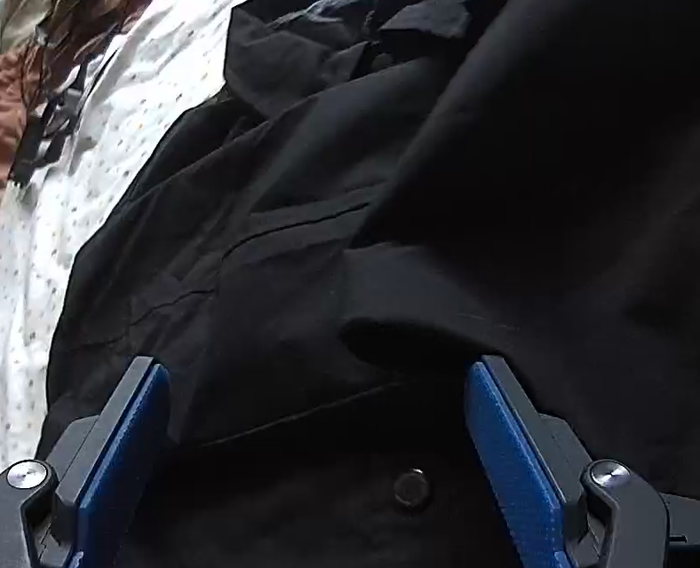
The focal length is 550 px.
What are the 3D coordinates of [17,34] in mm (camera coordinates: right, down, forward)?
(-553, -407, 721)

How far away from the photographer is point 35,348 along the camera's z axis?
1.261ft

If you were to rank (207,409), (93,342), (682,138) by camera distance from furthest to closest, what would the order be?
(93,342) → (207,409) → (682,138)

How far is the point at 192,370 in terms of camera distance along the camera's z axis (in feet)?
0.702

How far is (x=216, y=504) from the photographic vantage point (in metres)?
0.199

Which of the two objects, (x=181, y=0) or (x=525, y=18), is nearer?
(x=525, y=18)

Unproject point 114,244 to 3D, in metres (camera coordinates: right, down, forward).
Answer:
(-0.142, -0.022, 0.310)

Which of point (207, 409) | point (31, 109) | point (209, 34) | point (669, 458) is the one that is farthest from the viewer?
point (31, 109)

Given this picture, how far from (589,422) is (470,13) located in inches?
6.55

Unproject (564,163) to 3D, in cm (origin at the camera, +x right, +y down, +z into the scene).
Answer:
(6.7, -3.6, 15.7)

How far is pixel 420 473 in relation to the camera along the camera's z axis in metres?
0.159

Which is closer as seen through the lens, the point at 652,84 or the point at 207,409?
the point at 652,84

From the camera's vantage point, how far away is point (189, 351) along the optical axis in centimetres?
22.4

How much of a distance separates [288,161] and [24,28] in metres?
0.790

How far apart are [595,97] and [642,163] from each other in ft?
0.082

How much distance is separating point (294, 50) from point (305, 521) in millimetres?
231

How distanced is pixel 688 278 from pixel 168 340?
20.8 cm

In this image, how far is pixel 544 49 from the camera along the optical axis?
0.148 meters

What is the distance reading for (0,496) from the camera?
0.071 metres

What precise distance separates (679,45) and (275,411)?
177mm

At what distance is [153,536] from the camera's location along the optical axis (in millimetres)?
217

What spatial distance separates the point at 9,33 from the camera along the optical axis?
726 mm

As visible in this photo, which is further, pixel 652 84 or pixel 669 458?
pixel 652 84
